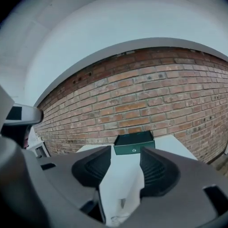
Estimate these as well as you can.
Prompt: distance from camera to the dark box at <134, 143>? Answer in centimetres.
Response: 35.9

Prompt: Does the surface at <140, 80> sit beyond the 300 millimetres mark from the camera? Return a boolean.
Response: true

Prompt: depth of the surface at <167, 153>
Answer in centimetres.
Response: 5.6

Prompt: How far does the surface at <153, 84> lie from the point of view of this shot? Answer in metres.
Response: 0.395

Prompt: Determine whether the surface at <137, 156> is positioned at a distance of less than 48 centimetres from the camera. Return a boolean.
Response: true

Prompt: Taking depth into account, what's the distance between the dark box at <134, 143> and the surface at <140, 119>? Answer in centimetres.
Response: 18.1

